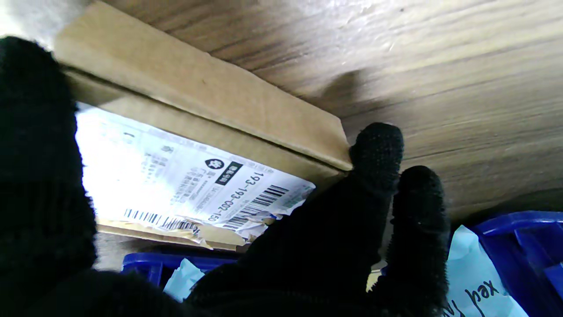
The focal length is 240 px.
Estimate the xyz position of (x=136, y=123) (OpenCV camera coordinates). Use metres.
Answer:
(-0.041, -0.012, 0.074)

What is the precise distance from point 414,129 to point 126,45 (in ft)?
0.438

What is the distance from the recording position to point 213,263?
0.242 m

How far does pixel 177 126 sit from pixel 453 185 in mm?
198

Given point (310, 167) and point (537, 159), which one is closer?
point (310, 167)

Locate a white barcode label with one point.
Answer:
[185,185]

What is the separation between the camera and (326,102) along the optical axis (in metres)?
0.110

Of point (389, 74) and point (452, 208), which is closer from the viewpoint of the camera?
point (389, 74)

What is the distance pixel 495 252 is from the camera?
20.3 cm

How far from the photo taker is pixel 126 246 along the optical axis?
223 millimetres

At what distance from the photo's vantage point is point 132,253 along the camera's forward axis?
0.754 feet

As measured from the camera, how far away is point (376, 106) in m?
0.114

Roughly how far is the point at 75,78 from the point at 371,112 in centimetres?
11.4

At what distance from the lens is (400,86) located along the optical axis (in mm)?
105

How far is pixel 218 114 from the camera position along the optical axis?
7.3cm

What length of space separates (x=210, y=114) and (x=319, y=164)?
0.043 m

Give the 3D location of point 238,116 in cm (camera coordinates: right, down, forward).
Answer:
(-1.0, -1.5, 7.7)

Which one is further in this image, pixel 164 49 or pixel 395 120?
pixel 395 120
